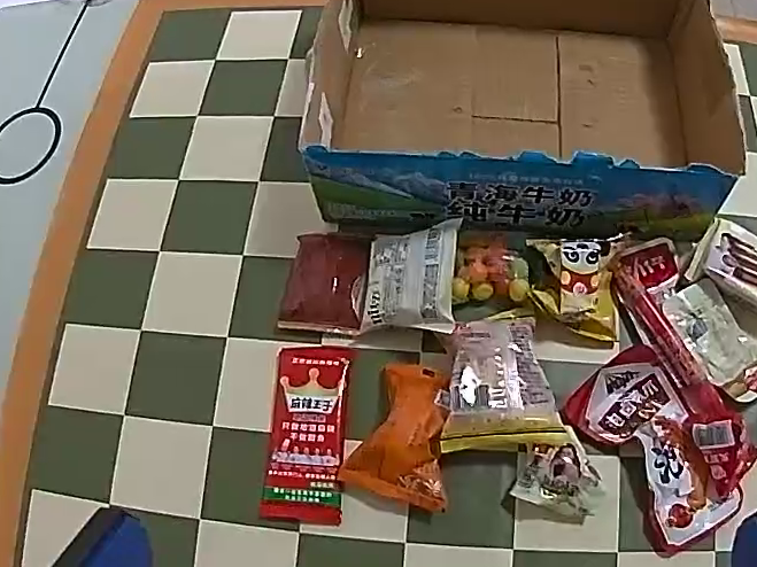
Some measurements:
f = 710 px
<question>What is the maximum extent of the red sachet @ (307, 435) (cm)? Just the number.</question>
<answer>14.0</answer>
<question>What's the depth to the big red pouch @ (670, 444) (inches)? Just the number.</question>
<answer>20.3</answer>
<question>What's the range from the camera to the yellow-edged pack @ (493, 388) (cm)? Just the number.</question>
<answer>49.7</answer>
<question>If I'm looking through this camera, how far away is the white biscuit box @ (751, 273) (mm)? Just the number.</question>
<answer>559</answer>
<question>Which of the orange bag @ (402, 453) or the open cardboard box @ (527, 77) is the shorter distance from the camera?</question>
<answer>orange bag</answer>
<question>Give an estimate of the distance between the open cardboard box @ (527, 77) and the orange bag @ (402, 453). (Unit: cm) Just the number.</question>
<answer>38.6</answer>
